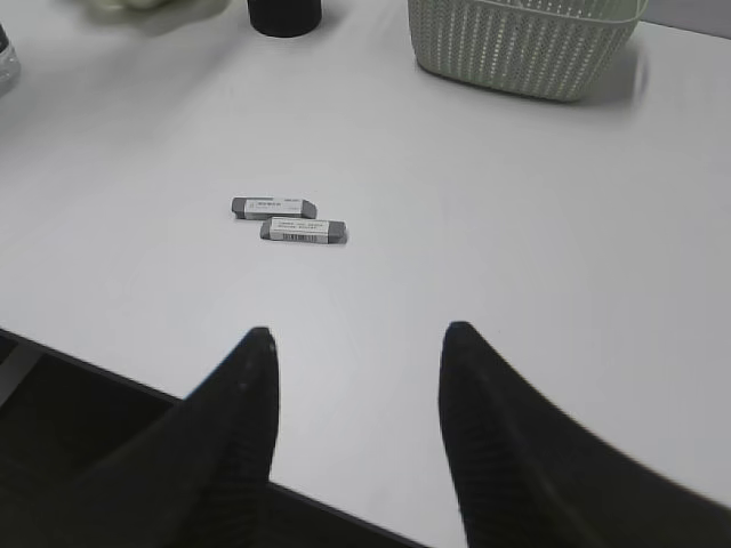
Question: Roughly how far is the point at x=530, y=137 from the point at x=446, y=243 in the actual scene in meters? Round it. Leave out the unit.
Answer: 0.14

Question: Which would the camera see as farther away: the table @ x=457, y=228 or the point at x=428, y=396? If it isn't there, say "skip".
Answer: table @ x=457, y=228

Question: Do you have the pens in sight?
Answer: nope

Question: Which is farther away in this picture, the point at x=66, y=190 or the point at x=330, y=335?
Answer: point at x=66, y=190

